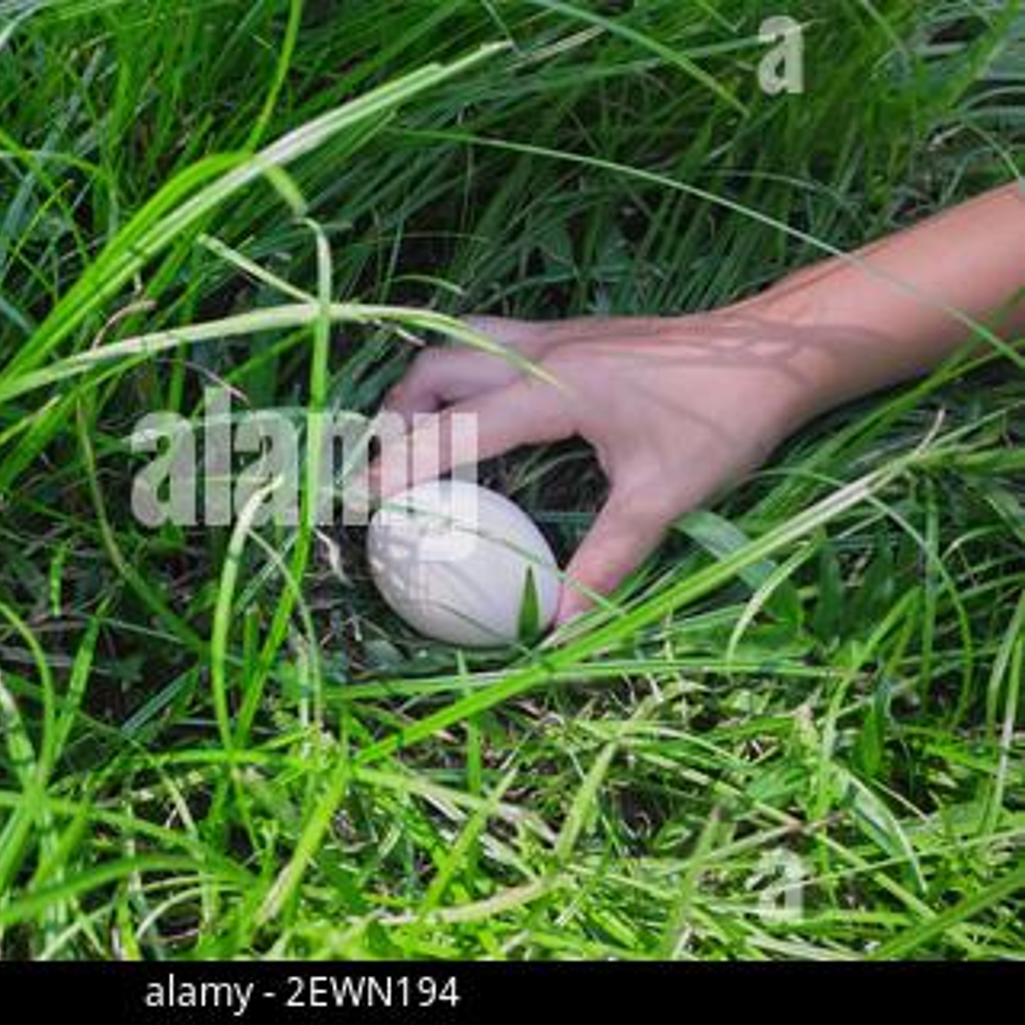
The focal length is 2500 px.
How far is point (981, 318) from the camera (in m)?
0.746
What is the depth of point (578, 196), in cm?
78.7
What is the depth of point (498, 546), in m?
0.712
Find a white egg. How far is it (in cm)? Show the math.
Position in the image: (462, 565)
Endpoints: (369, 520), (552, 610)
Size in pixels = sqrt((552 - 369)^2 + (610 - 520)^2) = 204 px
True size ≈ 5.8 cm
Depth = focal length * true size / size in pixels = 2500 * 5.8 / 204 = 71.1 cm
